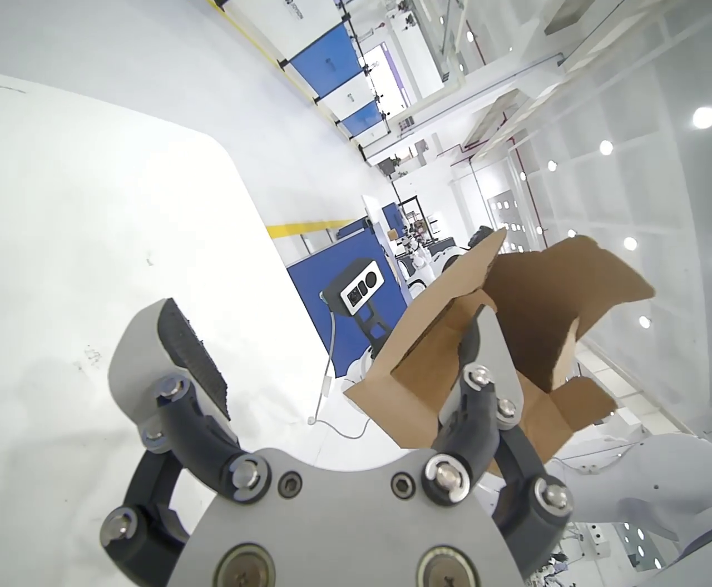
The nearer to the camera, of the spot at x=298, y=187 and the spot at x=74, y=363, is the spot at x=74, y=363.
The additional distance from the camera to the spot at x=319, y=95, beyond the spot at x=176, y=203, is 3897 millimetres.
The depth of the spot at x=317, y=382 minus the depth of the spot at x=124, y=442 comes out to 326 millimetres.
From where the picture was taken, the spot at x=70, y=211 is about 258 millimetres away.
distance from the spot at x=74, y=363 to the spot at x=317, y=382 is roughly 403 millimetres
